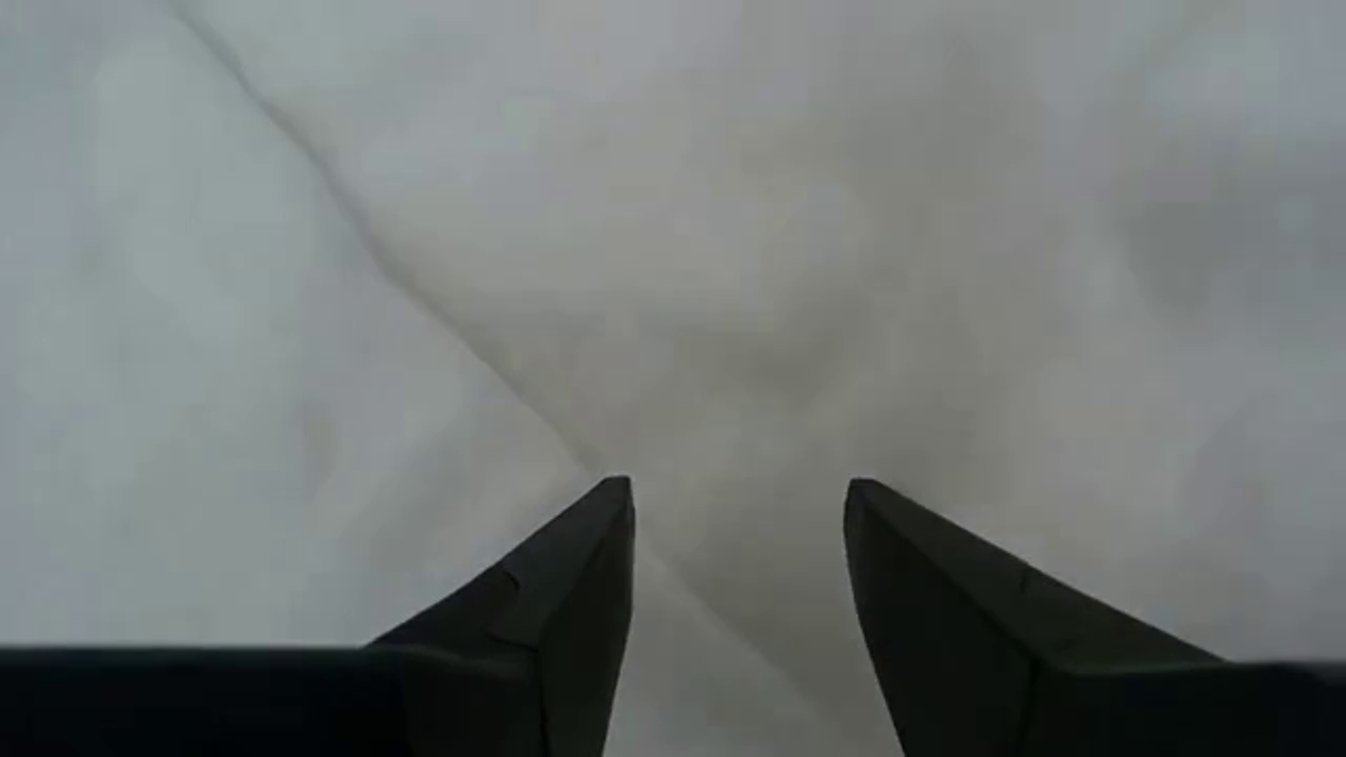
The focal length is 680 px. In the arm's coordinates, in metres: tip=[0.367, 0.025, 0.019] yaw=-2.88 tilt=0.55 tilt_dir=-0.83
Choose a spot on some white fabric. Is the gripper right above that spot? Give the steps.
White fabric: at (455, 253)
Spot straight below the gripper: (763, 492)
Gap right in the picture ≈ -0.069 m
Gap up in the picture ≈ 0.053 m
Picture right, in the arm's axes = (cos(yaw), sin(yaw)) = (cos(-2.88), sin(-2.88)) = (-0.966, -0.259)
Picture up, in the arm's axes = (-sin(yaw), cos(yaw)) = (0.259, -0.966)
Move = gap right × picture right + gap up × picture up = -0.069 × (-0.966, -0.259) + 0.053 × (0.259, -0.966) = (0.080, -0.033) m
Target = tip + move = (0.367, 0.025) + (0.080, -0.033) = (0.447, -0.008) m
Length of the move = √(0.080² + (-0.033)²) = 0.087 m
Lined up (within 0.02 m)? 0.087 ≥ 0.02, so no
